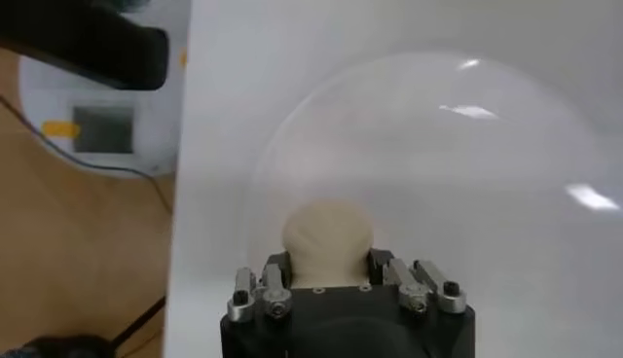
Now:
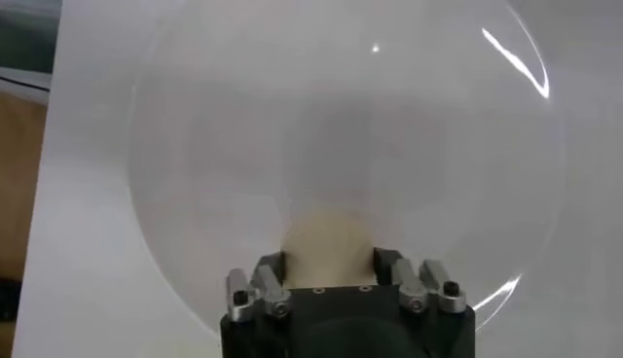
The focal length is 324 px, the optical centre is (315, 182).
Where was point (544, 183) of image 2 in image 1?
[606, 247]
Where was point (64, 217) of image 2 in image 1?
[190, 310]
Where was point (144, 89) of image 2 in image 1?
[246, 200]
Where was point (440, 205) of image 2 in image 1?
[506, 276]
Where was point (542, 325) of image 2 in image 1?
out of view
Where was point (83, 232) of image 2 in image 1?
[205, 322]
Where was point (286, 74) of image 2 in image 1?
[358, 174]
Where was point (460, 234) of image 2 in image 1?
[530, 302]
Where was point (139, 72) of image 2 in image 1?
[239, 185]
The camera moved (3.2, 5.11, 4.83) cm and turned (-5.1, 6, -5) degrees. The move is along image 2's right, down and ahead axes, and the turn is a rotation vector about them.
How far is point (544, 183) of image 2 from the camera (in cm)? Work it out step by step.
In image 1: (606, 247)
Lens distortion: small
With the camera's turn undone = (606, 247) rotated by (5.1, -6, 5) degrees = (541, 235)
Disparity in y = 235 − 183 = 52 px
Pixels from centre = 235 − 182 = 53 px
Depth = (focal length × move down − pixels from centre × move ahead) / disparity = (324 × 5.11 − 53 × 4.83) / 52 = (1655.64 − 255.99) / 52 = 1399.65 / 52 = 26.9 cm
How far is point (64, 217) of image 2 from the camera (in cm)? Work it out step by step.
In image 1: (190, 310)
Lens distortion: small
With the camera's turn undone = (190, 310) rotated by (5.1, -6, 5) degrees = (144, 270)
Disparity in x = 144 − 64 = 80 px
Pixels from centre = 144 − 315 = -171 px
Depth = (focal length × move right − pixels from centre × move ahead) / disparity = (324 × 3.2 − (-171) × 4.83) / 80 = (1036.8 − (-825.93)) / 80 = 1862.73 / 80 = 23.3 cm
